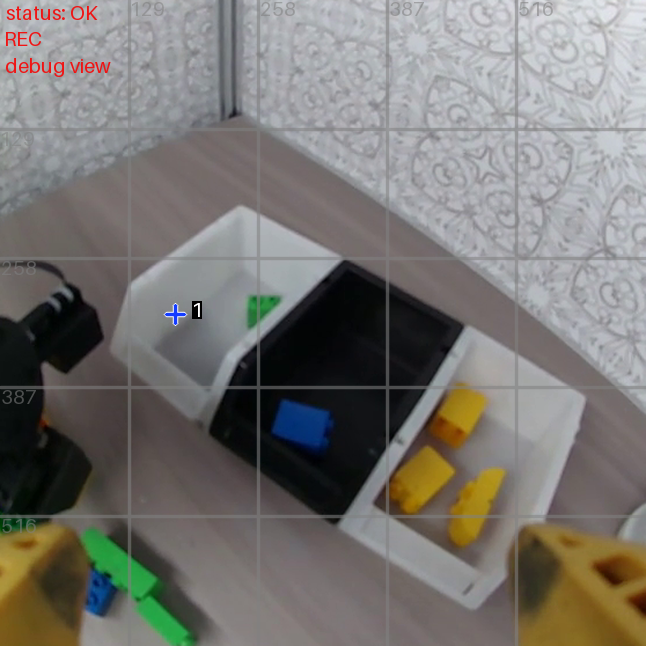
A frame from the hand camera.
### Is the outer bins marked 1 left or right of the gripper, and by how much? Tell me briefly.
Looks like 12.3 centimetres to the left.

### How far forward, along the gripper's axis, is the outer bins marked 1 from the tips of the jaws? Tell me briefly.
Around 34.5 centimetres to go.

